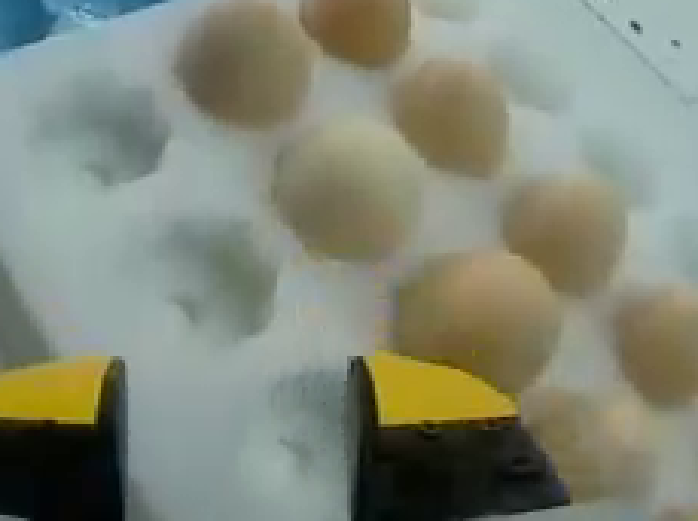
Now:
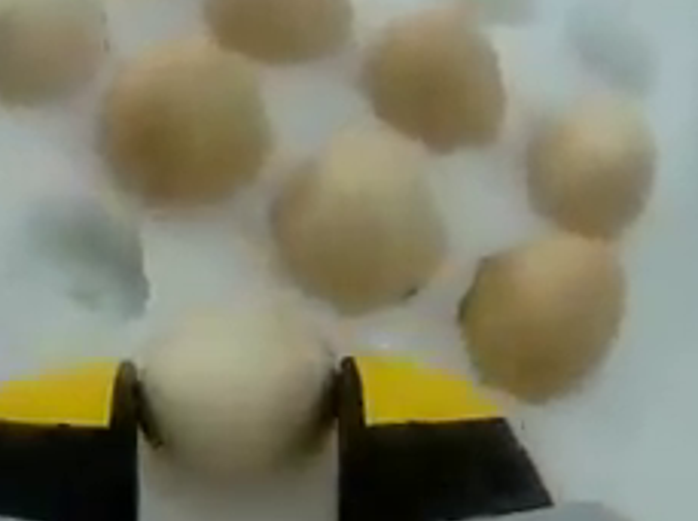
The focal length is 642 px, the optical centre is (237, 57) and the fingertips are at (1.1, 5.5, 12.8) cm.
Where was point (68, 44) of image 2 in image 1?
[387, 215]
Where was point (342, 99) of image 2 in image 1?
[597, 342]
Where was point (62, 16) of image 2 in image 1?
[389, 185]
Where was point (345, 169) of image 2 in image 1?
[601, 409]
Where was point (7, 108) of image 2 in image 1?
[305, 256]
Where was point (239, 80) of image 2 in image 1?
[549, 313]
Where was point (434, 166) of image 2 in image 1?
[650, 420]
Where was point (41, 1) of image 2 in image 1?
[377, 163]
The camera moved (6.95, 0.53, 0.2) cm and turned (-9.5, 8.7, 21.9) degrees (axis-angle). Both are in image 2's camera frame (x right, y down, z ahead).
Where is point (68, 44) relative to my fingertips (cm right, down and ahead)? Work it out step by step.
Match in image 1: (387, 215)
Lens distortion: small
Without the rotation = (387, 215) rotated by (9.5, -8.7, -21.9) degrees = (313, 59)
Parallax in x = 313 − 68 = 245 px
Pixels from centre = 313 − 237 = 76 px
Depth = (focal length × move right − pixels from centre × move ahead) ÷ parallax = (642 × 6.95 − 76 × 0.2) ÷ 245 = (4461.9 − 15.2) ÷ 245 = 4446.7 ÷ 245 = 18.1 cm
Right of the camera = (x − centre x) × depth ÷ focal length = (68 − 237) × 18.1 ÷ 642 = -4.8 cm
Down from the camera = (y − centre y) × depth ÷ focal length = (44 − 57) × 18.1 ÷ 642 = -0.4 cm
From the fingertips = (right, down, depth) − fingertips = (-4.8, -0.4, 18.1) − (1.1, 5.5, 12.8) = (-5.9, -5.9, 5.3) cm
If I closed now, would that point be between the fingertips? no
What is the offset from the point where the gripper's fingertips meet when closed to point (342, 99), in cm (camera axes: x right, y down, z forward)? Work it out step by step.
Match in image 1: (597, 342)
Lens distortion: too large to triangulate
Depth ≈ 17.4 cm
Right of the camera = (x − centre x) × depth ÷ focal length = (342 − 237) × 17.4 ÷ 642 = 2.8 cm
Down from the camera = (y − centre y) × depth ÷ focal length = (99 − 57) × 17.4 ÷ 642 = 1.1 cm
From the fingertips = (right, down, depth) − fingertips = (2.8, 1.1, 17.4) − (1.1, 5.5, 12.8) = (1.7, -4.4, 4.6) cm
If I closed now, would that point be between the fingertips? no
